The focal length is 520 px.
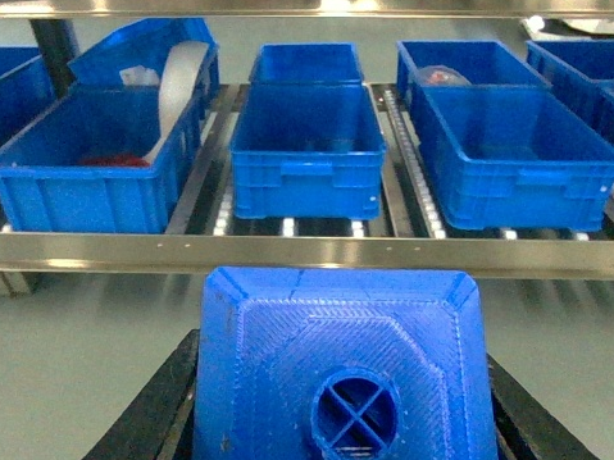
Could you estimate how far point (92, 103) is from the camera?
4.656 ft

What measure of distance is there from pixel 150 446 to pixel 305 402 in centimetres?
2.1

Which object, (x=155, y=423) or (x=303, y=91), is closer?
(x=155, y=423)

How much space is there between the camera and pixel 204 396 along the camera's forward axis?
72 millimetres

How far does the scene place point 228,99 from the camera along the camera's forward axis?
1763 millimetres

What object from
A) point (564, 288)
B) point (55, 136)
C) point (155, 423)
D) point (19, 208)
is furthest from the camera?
point (564, 288)

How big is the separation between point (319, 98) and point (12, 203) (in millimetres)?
811

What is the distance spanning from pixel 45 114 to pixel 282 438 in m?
1.35

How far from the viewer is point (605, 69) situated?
1.83 m

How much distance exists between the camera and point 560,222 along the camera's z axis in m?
1.13

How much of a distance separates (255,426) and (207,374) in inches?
0.40

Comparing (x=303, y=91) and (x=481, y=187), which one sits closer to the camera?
(x=481, y=187)

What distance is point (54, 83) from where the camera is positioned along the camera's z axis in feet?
5.50

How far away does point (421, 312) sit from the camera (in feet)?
0.24

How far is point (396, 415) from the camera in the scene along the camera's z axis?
2.73 inches

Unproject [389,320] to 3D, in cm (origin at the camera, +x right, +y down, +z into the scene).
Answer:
(1.1, 1.3, 7.4)

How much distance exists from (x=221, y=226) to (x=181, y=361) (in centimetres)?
106.6

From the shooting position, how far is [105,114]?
4.711 feet

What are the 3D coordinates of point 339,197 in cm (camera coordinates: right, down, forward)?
(6.8, -7.0, 112.8)

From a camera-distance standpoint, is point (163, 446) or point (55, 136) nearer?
point (163, 446)

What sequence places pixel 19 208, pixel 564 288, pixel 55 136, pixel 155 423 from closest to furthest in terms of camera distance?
1. pixel 155 423
2. pixel 19 208
3. pixel 55 136
4. pixel 564 288

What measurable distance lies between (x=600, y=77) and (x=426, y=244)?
4.043 feet

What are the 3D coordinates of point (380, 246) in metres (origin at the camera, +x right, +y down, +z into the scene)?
(0.149, 0.035, 1.079)
